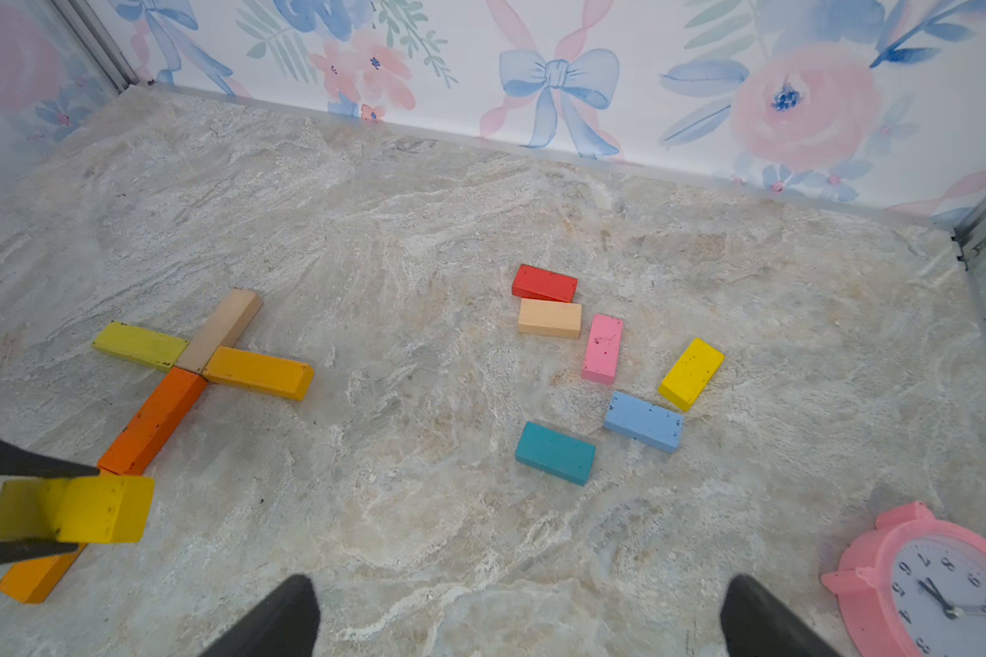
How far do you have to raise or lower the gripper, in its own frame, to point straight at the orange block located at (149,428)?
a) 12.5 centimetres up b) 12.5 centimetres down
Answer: b)
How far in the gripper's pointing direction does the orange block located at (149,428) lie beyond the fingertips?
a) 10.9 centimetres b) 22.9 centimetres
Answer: b)
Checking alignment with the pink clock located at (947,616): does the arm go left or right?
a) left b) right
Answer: b)
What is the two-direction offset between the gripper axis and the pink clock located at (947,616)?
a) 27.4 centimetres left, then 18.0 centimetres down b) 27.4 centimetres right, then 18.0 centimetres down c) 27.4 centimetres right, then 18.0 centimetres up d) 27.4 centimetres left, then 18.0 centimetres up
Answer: b)
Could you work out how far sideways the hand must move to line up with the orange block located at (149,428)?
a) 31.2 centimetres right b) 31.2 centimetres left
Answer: b)
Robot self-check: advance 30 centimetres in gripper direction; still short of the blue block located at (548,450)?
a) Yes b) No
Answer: b)
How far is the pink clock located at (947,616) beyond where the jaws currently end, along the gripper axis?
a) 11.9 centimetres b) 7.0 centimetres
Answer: a)
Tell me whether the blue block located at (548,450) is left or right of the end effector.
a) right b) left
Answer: a)
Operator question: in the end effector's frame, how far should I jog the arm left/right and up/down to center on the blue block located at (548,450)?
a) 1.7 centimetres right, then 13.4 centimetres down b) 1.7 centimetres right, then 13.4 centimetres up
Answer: a)
